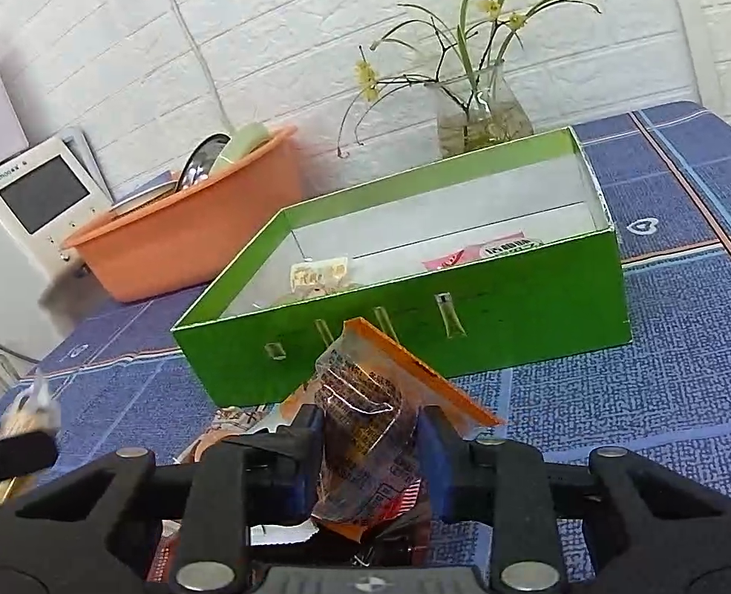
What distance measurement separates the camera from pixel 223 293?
412mm

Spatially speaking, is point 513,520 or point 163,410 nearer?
point 513,520

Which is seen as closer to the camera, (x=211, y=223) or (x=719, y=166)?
(x=719, y=166)

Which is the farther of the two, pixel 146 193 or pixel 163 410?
pixel 146 193

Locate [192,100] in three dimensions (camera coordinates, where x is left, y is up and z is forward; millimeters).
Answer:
(274, 308, 806)

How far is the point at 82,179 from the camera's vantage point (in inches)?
34.93

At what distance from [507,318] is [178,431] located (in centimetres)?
24.5

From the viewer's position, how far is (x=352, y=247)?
0.522 metres

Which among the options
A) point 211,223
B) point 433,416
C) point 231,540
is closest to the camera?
point 231,540

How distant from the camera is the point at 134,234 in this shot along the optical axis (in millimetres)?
618

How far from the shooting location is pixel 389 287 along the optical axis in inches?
11.47

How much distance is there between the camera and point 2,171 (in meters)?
0.752

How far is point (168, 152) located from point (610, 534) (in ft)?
3.011

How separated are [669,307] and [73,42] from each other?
967 mm

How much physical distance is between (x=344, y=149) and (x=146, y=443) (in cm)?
53.6

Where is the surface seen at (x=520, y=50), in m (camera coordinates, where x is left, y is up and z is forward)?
(-0.200, 0.317, 0.646)

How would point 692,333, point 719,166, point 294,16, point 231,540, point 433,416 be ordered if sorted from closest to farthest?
point 231,540
point 433,416
point 692,333
point 719,166
point 294,16

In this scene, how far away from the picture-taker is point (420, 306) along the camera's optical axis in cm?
29.3

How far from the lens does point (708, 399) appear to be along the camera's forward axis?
0.219m

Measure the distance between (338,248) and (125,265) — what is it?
0.313 metres

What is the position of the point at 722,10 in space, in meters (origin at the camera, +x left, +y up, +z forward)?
(-0.457, 0.363, 0.530)

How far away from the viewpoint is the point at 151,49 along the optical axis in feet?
2.541

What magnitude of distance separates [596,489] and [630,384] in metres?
0.194
